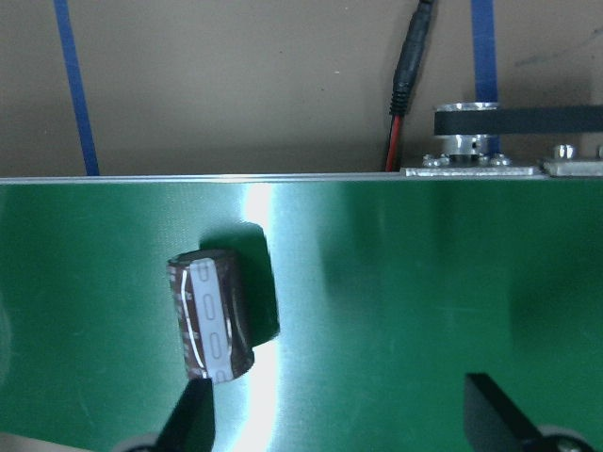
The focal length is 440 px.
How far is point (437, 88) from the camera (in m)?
0.223
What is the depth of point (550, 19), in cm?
20.4
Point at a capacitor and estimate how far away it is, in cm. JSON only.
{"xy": [203, 275], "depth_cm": 17.9}
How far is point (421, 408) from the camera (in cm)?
18.5
